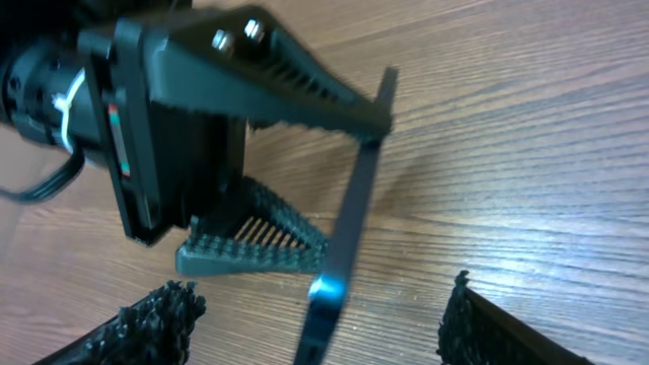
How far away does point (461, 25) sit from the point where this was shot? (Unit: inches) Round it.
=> 13 inches
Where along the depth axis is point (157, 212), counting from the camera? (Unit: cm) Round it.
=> 15 centimetres
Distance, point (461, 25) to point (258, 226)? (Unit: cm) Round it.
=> 29 centimetres
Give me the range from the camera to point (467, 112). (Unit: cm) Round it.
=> 29 centimetres
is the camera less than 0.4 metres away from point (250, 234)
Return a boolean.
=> true
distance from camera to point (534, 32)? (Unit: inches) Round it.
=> 11 inches
